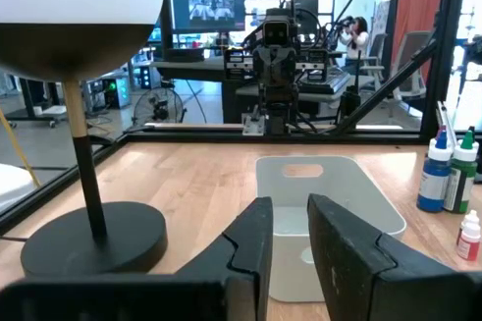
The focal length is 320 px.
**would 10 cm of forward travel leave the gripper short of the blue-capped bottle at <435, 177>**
Yes.

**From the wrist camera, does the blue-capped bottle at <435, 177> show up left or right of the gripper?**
Right, I think.

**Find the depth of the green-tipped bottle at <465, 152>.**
That's 42.2 cm.

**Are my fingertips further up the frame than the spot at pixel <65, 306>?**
Yes.

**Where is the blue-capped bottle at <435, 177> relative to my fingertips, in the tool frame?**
Measured from the fingertips in the gripper's own frame, the blue-capped bottle at <435, 177> lies 22.8 cm to the right, 12.7 cm down and 29.2 cm forward.

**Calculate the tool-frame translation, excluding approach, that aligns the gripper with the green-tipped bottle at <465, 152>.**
Shift 26.7 cm to the right and 9.5 cm down.

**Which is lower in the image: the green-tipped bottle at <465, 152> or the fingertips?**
In the image, the fingertips appear lower than the green-tipped bottle at <465, 152>.

